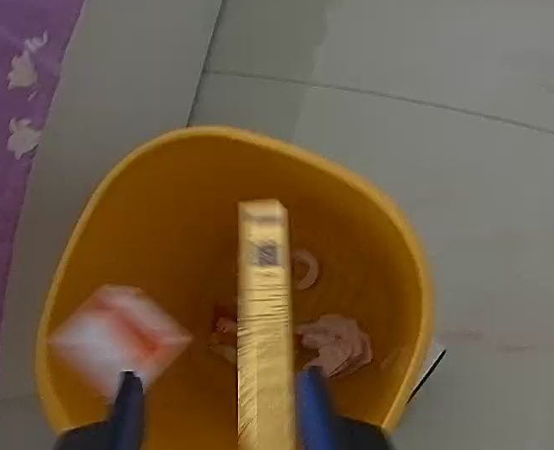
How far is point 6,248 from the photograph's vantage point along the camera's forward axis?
327mm

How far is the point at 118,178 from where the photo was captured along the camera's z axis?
29.7cm

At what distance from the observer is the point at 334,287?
47.3cm

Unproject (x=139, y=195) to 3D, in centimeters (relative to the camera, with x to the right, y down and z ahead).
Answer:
(-8.7, -1.9, 32.3)

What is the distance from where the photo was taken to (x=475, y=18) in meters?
0.645

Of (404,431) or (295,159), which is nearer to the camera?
(295,159)

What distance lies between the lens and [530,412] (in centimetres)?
55.0

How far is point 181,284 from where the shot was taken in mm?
449

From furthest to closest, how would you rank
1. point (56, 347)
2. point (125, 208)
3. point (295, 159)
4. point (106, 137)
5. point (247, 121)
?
point (247, 121)
point (106, 137)
point (125, 208)
point (56, 347)
point (295, 159)

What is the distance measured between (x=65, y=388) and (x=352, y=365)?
0.820 ft

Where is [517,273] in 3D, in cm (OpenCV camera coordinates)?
(29.3, 5.6, 58.3)

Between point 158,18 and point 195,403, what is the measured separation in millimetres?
429

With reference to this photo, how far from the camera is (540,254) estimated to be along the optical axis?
22.84 inches

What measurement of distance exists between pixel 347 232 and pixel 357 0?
452mm

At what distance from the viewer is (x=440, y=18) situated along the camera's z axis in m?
0.656

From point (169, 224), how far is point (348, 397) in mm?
216

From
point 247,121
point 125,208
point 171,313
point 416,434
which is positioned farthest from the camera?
point 247,121

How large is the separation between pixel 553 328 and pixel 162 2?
2.001 ft

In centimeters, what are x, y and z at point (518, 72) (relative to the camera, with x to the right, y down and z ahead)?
(32.5, -20.5, 62.0)

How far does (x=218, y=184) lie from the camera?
14.06 inches

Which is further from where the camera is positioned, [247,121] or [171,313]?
[247,121]

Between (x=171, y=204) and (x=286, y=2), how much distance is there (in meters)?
0.475

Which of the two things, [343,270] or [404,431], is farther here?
[404,431]
